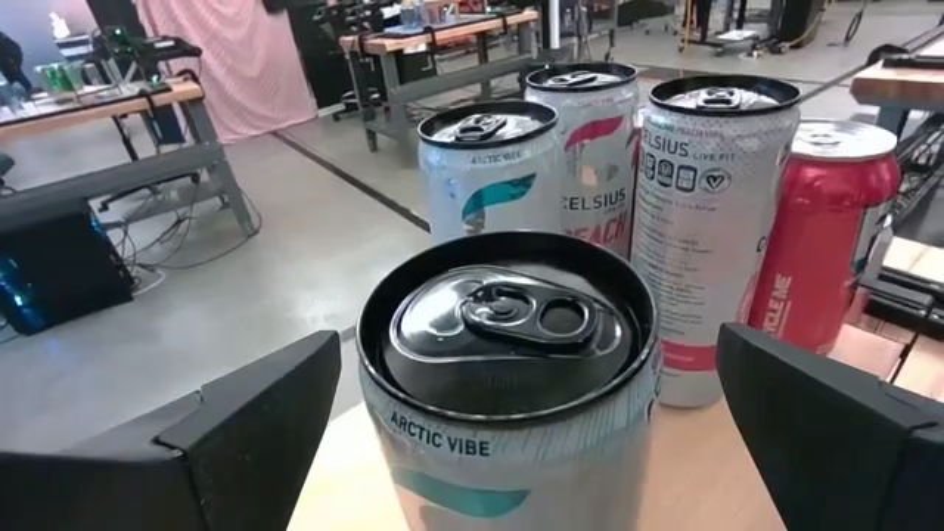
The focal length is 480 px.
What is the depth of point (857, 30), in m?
4.532
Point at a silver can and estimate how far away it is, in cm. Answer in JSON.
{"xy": [490, 148], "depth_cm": 16.4}
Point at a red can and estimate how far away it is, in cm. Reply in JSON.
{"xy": [841, 174], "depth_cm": 20.3}
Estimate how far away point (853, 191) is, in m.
0.203
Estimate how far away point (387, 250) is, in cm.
243.7
